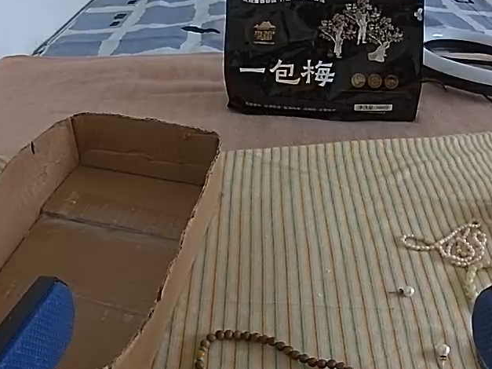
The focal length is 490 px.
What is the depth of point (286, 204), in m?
0.444
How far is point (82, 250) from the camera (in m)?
0.379
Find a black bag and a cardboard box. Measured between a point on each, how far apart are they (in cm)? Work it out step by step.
Black bag: pixel (324, 56), depth ≈ 56.1 cm
Cardboard box: pixel (79, 249), depth ≈ 38.1 cm
Offset in the image plane ≈ 29.5 cm
Depth offset = 56.1 - 38.1 = 18.0 cm
Total distance = √(offset in the image plane² + depth offset²) = √(29.5² + 18.0²) = 34.6 cm
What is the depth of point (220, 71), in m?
0.683
